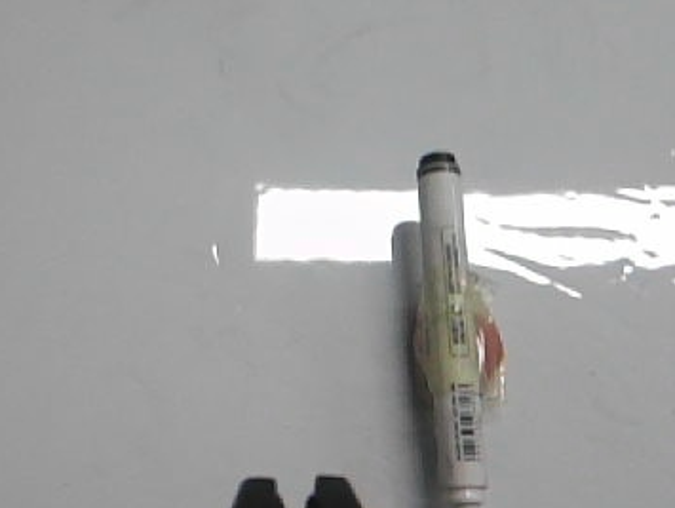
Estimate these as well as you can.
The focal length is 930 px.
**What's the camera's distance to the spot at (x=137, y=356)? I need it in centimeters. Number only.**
31.1

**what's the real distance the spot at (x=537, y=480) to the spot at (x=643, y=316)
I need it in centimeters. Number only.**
7.6

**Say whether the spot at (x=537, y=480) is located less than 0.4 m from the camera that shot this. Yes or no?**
Yes.

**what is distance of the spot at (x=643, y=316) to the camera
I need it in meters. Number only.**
0.348

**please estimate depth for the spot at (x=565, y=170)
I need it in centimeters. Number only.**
36.9

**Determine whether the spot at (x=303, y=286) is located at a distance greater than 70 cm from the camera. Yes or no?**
No.

